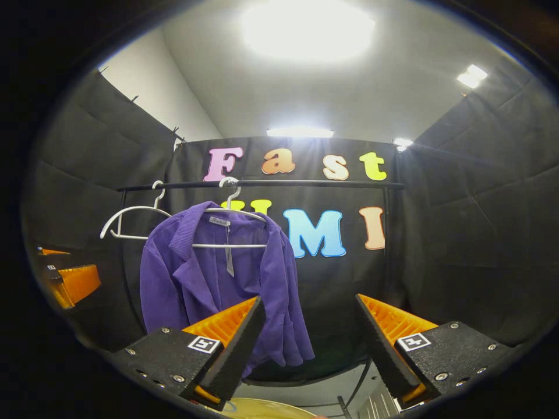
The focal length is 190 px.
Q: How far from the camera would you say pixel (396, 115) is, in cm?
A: 211.3 centimeters
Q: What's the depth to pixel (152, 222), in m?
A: 1.016 meters
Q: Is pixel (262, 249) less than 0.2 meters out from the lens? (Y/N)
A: N
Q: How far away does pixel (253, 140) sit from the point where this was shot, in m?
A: 1.344 meters
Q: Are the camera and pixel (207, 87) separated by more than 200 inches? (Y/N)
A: N
